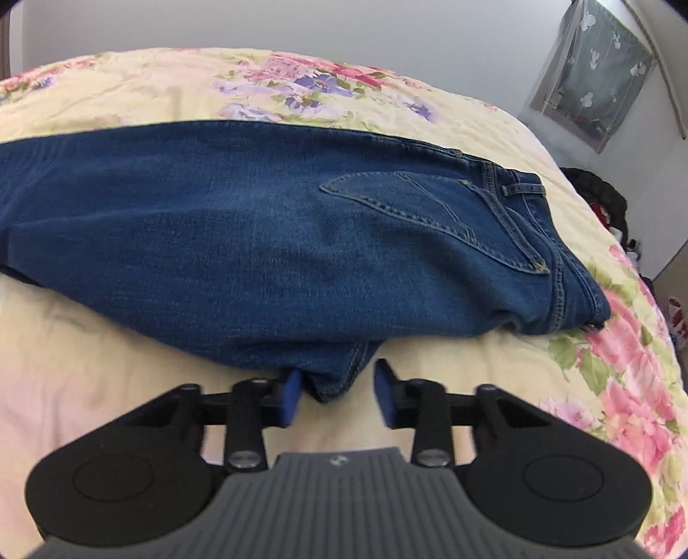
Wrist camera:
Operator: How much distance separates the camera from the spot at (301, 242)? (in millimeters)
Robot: The depth is 174 mm.
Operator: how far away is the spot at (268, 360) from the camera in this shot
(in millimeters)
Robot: About 140 mm from the camera.
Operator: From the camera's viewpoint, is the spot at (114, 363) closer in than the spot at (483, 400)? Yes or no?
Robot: no
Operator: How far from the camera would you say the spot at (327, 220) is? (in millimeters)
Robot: It's 195 mm away.
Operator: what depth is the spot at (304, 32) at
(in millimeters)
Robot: That's 1331 mm.
